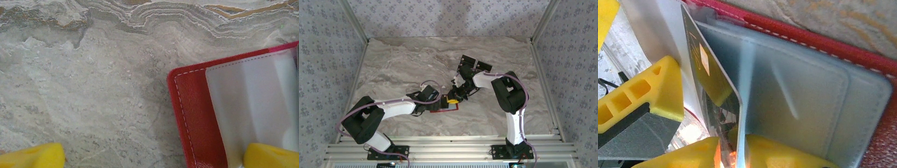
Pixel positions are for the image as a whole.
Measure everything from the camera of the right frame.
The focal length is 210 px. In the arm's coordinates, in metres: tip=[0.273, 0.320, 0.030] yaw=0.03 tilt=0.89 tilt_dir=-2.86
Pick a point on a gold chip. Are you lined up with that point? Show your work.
Gold chip: at (703, 57)
Where the gripper would land if lowered straight down: (732, 145)
Error right in the image ≈ -0.021 m
Error up in the image ≈ 0.035 m
Image right, in the arm's axes = (cos(yaw), sin(yaw)) = (cos(0.03), sin(0.03)) = (1.000, 0.030)
Image up, in the arm's axes = (-sin(yaw), cos(yaw)) = (-0.030, 1.000)
Move = error right · image right + error up · image up = -0.021 · (1.000, 0.030) + 0.035 · (-0.030, 1.000) = (-0.022, 0.034) m
Target = tip + move = (0.273, 0.320) + (-0.022, 0.034) = (0.251, 0.354) m
Distance to move = √((-0.022)² + 0.034²) = 0.040 m
Lined up (within 0.02 m)? 0.040 ≥ 0.02, so no
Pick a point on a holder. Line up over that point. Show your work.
Holder: at (790, 34)
Where the gripper would land if lowered straight down: (732, 145)
Error right in the image ≈ 0.011 m
Error up in the image ≈ 0.054 m
Image right, in the arm's axes = (cos(yaw), sin(yaw)) = (cos(0.03), sin(0.03)) = (1.000, 0.030)
Image up, in the arm's axes = (-sin(yaw), cos(yaw)) = (-0.030, 1.000)
Move = error right · image right + error up · image up = 0.011 · (1.000, 0.030) + 0.054 · (-0.030, 1.000) = (0.009, 0.054) m
Target = tip + move = (0.273, 0.320) + (0.009, 0.054) = (0.282, 0.374) m
Distance to move = √(0.009² + 0.054²) = 0.055 m
Lined up to begin with (within 0.02 m)? 0.055 ≥ 0.02, so no
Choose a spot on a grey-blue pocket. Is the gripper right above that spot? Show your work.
Grey-blue pocket: at (800, 92)
Where the gripper would land if lowered straight down: (732, 145)
Error right in the image ≈ 0.018 m
Error up in the image ≈ 0.038 m
Image right, in the arm's axes = (cos(yaw), sin(yaw)) = (cos(0.03), sin(0.03)) = (1.000, 0.030)
Image up, in the arm's axes = (-sin(yaw), cos(yaw)) = (-0.030, 1.000)
Move = error right · image right + error up · image up = 0.018 · (1.000, 0.030) + 0.038 · (-0.030, 1.000) = (0.017, 0.039) m
Target = tip + move = (0.273, 0.320) + (0.017, 0.039) = (0.290, 0.359) m
Distance to move = √(0.017² + 0.039²) = 0.043 m
Lined up (within 0.02 m)? 0.043 ≥ 0.02, so no
